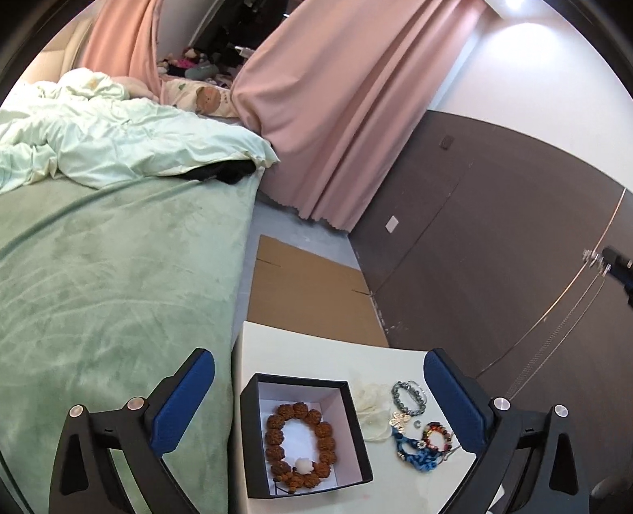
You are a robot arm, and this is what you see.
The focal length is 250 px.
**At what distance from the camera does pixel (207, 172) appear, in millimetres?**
573 millimetres

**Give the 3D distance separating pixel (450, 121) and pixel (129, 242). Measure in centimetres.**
160.6 centimetres

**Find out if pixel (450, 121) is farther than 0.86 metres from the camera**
yes

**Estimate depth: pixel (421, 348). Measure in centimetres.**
93.1 centimetres

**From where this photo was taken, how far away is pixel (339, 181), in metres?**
1.578 metres

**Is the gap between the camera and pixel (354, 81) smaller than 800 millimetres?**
no

